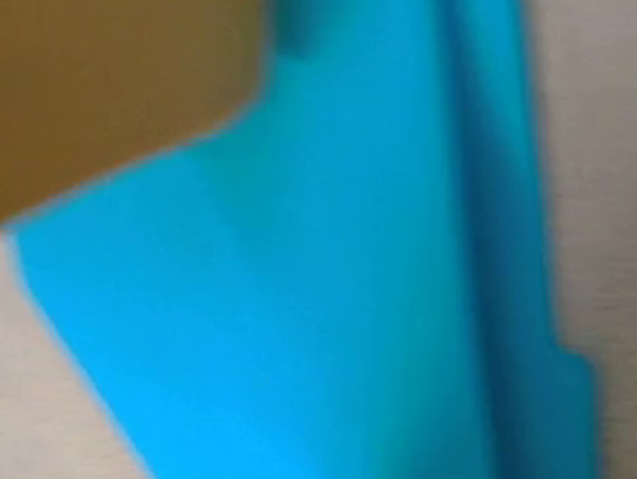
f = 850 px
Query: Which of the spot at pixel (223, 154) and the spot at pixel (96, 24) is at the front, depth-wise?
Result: the spot at pixel (96, 24)
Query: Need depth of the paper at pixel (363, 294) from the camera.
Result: ~9.5 cm
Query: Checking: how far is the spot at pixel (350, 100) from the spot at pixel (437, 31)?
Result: ~1.3 cm
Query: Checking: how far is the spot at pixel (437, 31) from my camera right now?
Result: ~8.0 cm
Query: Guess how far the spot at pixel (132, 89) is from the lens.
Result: ~7.3 cm
